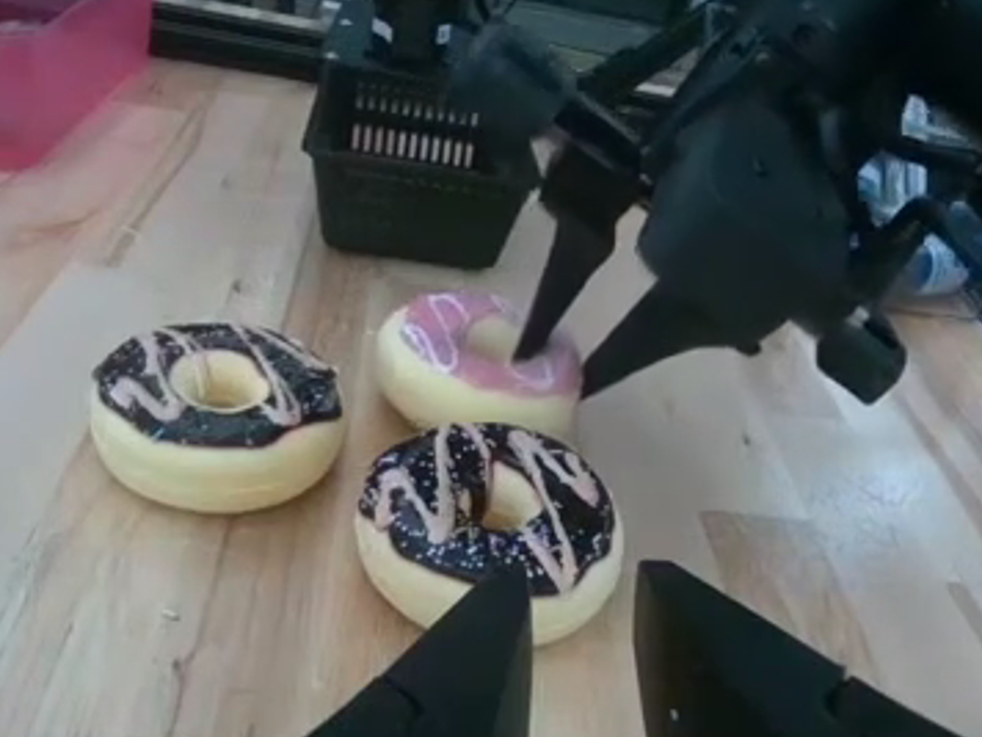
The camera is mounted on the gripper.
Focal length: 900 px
### Suppose the planner flips the frame vertically. Which side, right or left, holds the donut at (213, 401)?
left

### Suppose the donut gets flicked horizontally so it leaves the picture as soon as possible. Does it go left or right?
left

